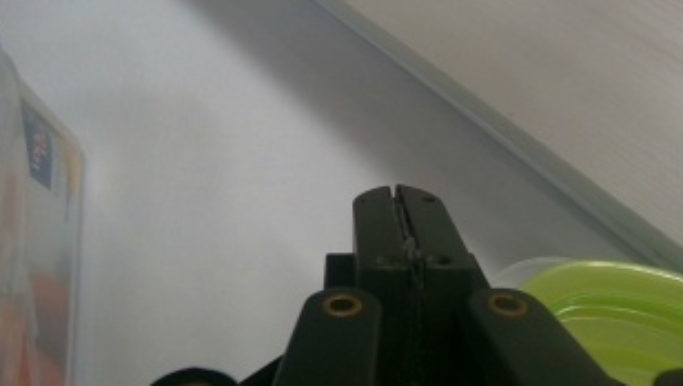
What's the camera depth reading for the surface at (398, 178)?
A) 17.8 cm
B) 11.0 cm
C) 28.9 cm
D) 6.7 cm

A)

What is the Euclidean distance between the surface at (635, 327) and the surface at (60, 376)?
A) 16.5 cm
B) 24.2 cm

A)

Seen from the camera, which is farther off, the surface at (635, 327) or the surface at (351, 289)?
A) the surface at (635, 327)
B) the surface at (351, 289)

A)

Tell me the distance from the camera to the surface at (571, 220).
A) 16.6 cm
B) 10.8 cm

A)

